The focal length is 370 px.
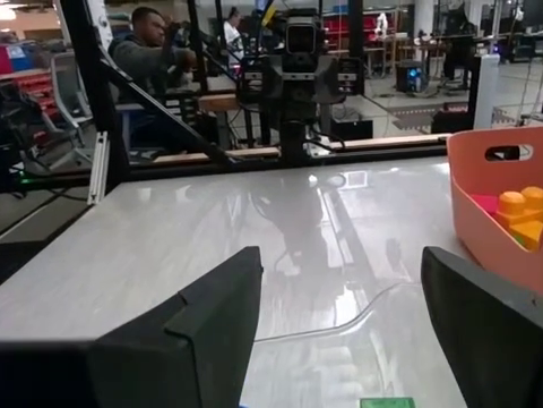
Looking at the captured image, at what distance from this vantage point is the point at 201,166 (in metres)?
0.803

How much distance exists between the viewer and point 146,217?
0.609 metres

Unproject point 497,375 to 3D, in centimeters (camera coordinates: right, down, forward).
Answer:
(4.3, 3.3, 6.7)

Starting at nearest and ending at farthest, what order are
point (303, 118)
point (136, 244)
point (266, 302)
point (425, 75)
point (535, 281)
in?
point (535, 281) < point (266, 302) < point (136, 244) < point (303, 118) < point (425, 75)

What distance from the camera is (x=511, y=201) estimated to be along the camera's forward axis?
39.2cm

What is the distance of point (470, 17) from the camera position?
4193mm

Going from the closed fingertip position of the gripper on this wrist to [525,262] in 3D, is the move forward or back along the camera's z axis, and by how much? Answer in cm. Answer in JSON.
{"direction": "forward", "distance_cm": 16.7}

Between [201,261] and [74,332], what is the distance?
151mm

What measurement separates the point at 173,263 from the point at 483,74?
101.99 inches

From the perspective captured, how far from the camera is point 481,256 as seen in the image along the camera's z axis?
0.365 m

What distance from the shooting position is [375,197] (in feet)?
1.902

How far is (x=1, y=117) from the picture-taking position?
78.2 cm

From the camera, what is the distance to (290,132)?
2.401 ft

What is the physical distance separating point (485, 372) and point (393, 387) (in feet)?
0.721

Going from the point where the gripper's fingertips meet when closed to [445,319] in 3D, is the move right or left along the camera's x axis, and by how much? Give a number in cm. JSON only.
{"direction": "right", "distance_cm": 2.3}

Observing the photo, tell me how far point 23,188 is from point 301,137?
600mm

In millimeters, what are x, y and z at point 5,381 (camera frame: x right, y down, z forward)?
(-26, 18, 38)

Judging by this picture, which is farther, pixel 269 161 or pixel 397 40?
pixel 397 40

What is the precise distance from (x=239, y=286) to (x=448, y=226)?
0.452m

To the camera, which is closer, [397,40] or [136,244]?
[136,244]

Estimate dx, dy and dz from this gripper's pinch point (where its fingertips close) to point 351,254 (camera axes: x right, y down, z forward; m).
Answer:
(0.076, 0.041, 0.326)

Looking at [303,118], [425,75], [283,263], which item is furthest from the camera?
[425,75]

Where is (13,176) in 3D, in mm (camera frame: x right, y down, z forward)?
(-542, -58, 816)

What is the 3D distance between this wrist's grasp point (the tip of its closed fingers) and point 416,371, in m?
0.215

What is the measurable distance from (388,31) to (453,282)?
5.196m

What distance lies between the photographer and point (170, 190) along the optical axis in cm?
71.6

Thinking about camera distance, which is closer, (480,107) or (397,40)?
(480,107)
